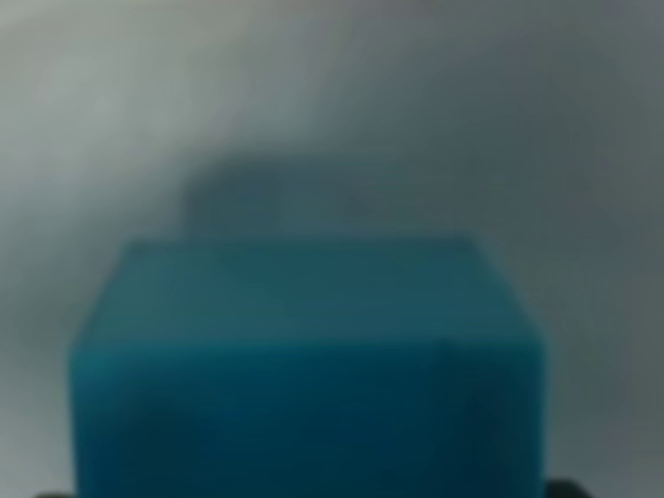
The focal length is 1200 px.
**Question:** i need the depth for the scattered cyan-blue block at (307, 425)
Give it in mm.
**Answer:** roughly 101 mm

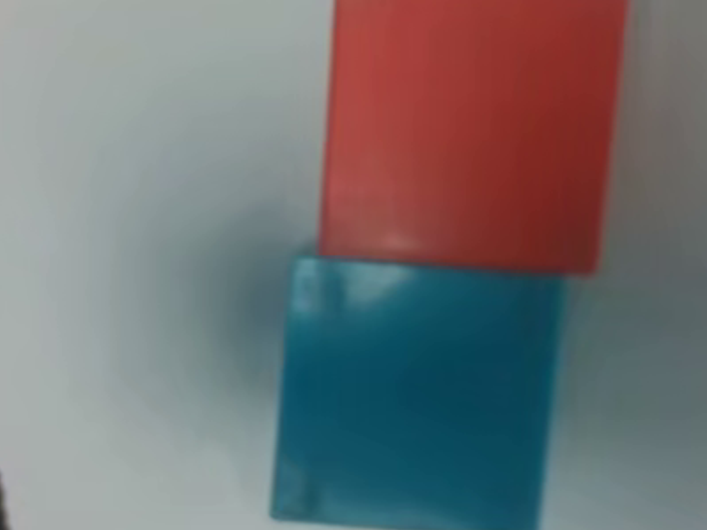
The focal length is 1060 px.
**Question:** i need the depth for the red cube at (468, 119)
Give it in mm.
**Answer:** roughly 161 mm

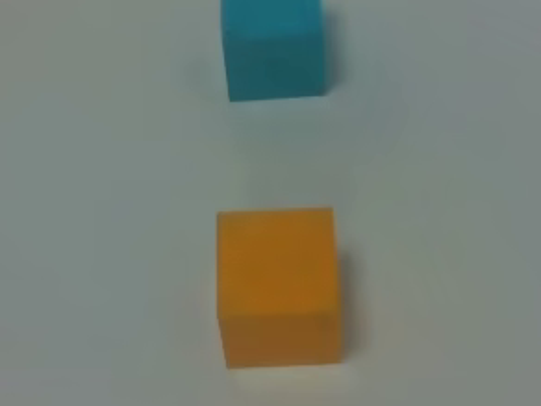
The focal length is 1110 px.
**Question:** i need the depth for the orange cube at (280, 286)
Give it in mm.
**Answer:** roughly 365 mm

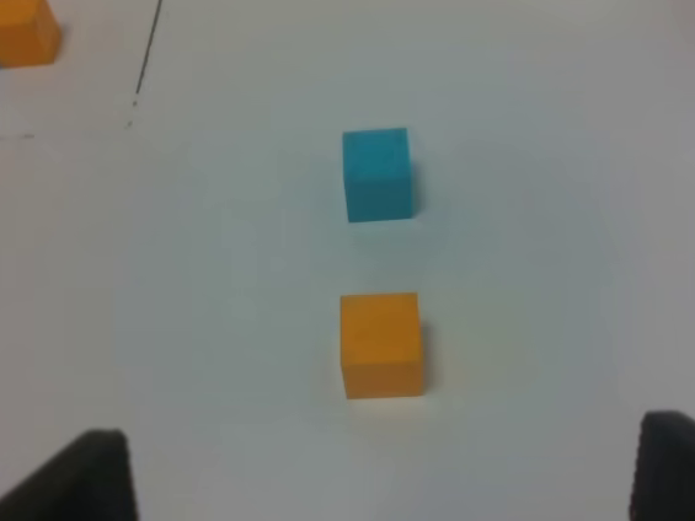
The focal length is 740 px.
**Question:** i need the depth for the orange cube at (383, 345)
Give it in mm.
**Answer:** roughly 363 mm

